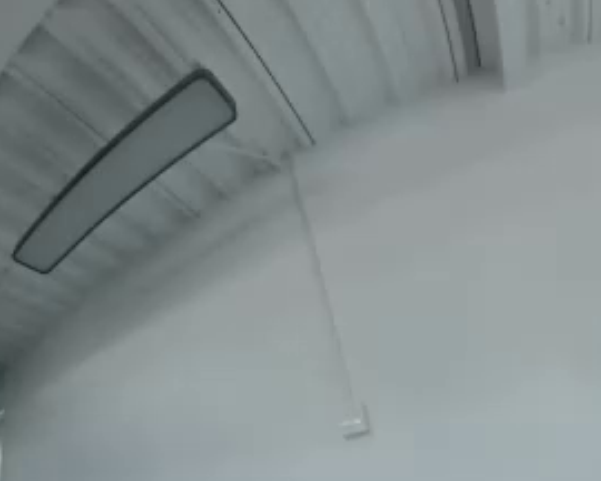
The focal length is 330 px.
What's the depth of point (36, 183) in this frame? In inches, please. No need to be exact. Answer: Close to 58 inches.
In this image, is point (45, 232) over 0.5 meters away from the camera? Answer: yes
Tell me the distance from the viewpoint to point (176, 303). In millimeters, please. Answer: 1546 millimeters from the camera.
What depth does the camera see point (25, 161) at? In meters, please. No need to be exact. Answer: 1.36 meters or so.
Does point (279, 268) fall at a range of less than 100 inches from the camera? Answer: yes
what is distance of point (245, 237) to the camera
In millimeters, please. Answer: It's about 1528 millimeters away.
